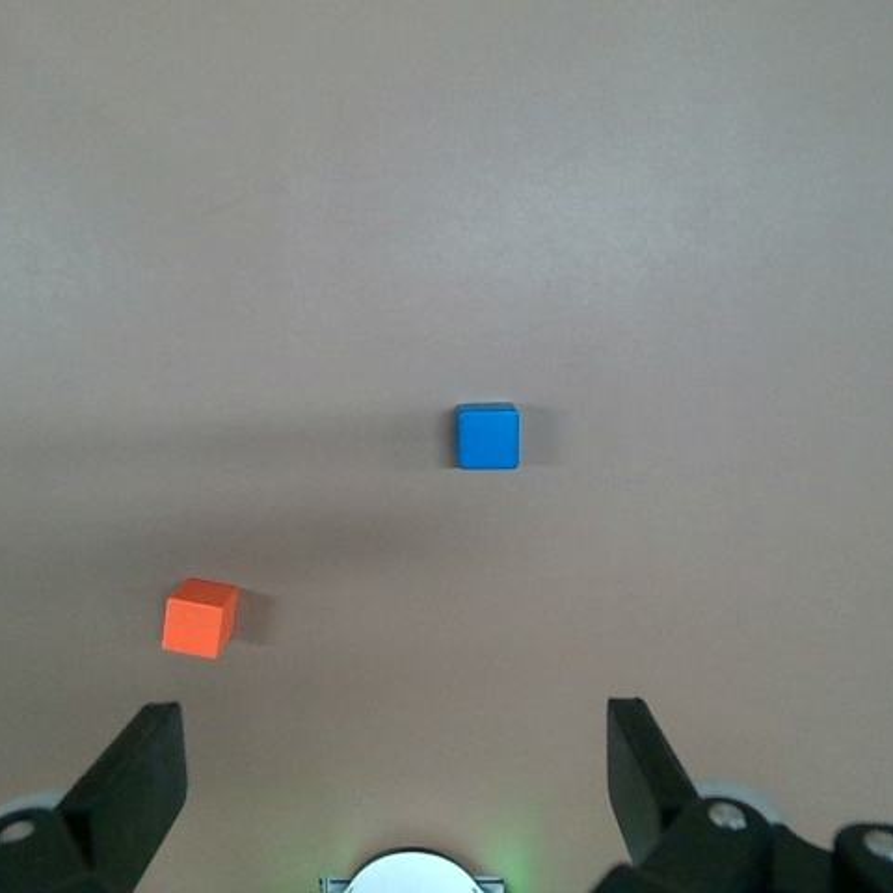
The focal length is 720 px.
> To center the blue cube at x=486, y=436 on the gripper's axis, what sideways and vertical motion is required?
2.0 in to the right and 0.8 in up to line up with the blue cube at x=486, y=436.
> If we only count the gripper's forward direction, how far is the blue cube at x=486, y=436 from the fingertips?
17.0 in more.
